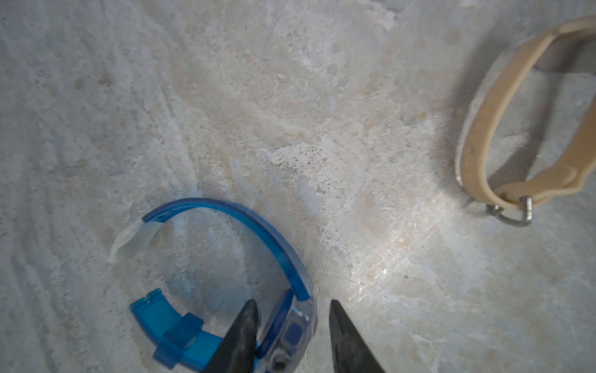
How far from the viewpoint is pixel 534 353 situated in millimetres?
117

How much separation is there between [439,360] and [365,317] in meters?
0.049

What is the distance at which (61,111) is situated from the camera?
0.342 feet

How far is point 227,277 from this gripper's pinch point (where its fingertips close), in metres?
0.040

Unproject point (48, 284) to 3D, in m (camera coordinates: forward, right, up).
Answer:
(0.114, -0.134, -0.048)

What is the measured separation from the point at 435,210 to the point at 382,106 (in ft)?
0.188

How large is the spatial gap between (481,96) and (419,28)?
4.4 centimetres

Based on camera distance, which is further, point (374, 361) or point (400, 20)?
point (400, 20)

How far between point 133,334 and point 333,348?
11.1cm

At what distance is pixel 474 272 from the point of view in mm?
112

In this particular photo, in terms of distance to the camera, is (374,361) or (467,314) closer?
(374,361)

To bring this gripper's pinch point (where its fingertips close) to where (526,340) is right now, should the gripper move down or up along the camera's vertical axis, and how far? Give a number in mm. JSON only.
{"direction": "down", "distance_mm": 28}

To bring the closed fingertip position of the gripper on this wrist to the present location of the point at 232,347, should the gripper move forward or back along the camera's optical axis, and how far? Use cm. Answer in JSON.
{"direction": "back", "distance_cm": 2.8}

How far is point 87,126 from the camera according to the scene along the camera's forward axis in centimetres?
10.5

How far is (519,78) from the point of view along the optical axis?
8.5 cm

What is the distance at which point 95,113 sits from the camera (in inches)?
4.11

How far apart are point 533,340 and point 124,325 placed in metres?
0.228

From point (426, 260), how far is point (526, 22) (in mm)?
117

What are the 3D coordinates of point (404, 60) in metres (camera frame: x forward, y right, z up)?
(0.101, 0.054, 0.059)

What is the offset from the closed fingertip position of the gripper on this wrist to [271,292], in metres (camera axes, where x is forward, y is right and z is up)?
(0.018, -0.012, -0.001)

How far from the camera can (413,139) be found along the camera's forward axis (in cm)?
10.5

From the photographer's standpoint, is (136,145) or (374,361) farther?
(136,145)

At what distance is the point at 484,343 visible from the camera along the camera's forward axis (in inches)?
4.57

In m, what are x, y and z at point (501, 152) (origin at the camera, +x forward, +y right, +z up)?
(0.105, 0.105, 0.018)

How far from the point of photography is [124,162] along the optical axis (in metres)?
0.107
